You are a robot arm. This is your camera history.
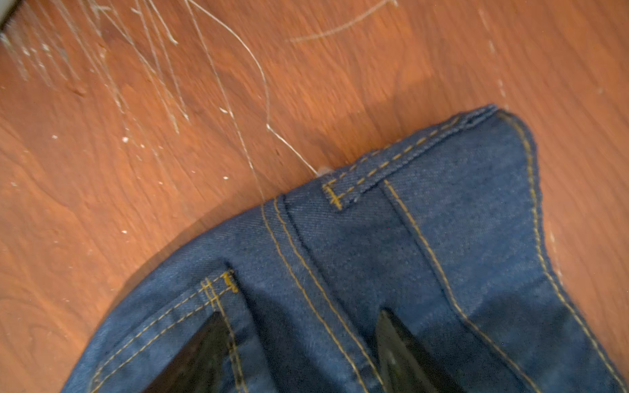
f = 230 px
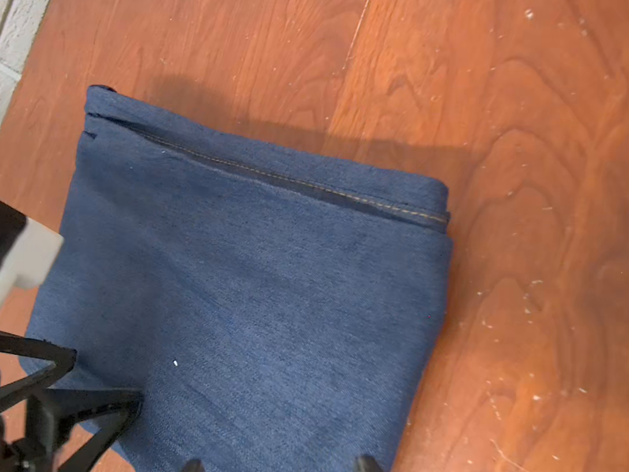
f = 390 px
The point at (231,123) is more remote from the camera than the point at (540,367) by 131mm.
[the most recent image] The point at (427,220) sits 202mm from the camera.
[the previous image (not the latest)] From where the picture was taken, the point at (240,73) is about 97mm away.
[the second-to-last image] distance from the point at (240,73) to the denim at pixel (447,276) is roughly 114mm
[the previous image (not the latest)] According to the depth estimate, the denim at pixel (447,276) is 91mm from the camera.
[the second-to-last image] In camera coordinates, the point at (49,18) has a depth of 100mm.
